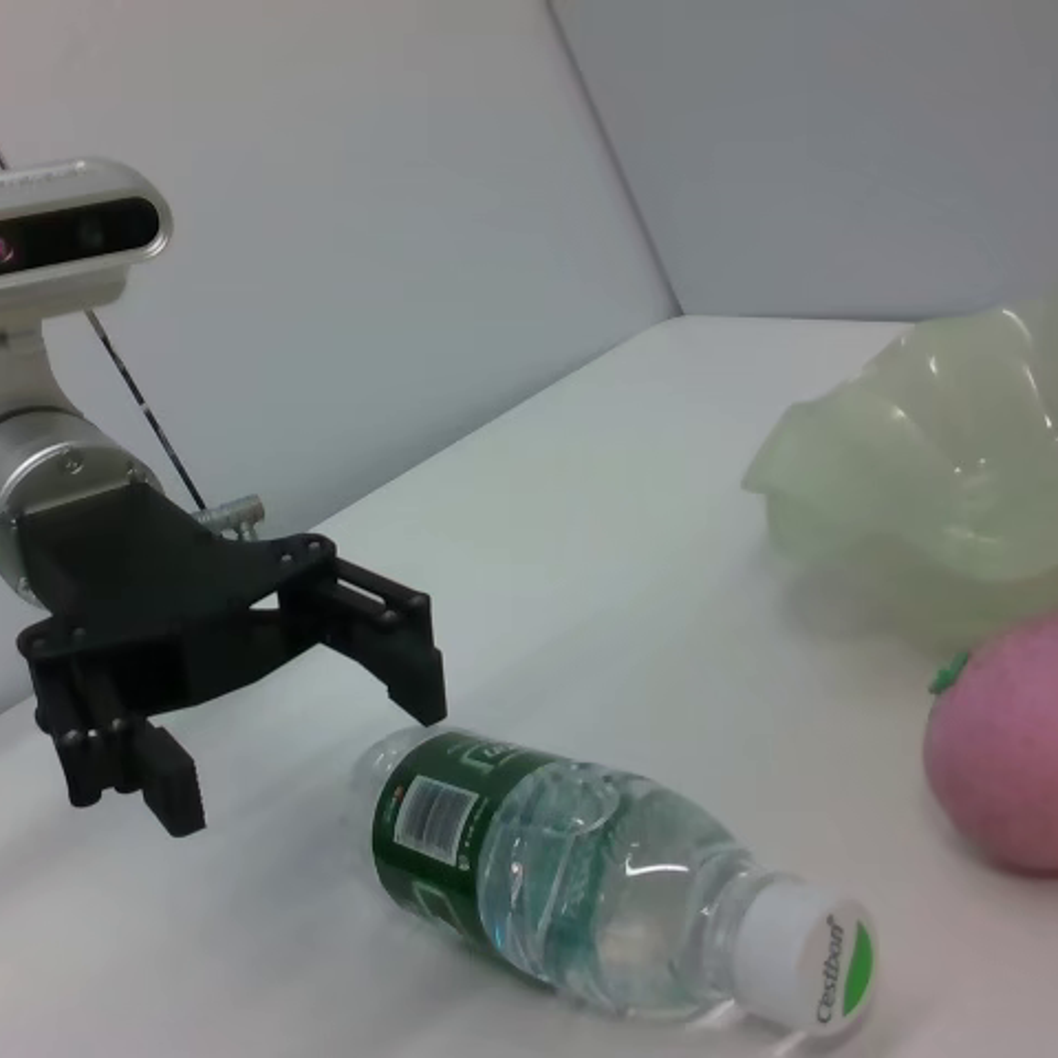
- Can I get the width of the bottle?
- 60 mm
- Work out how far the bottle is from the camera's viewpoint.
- 342 mm
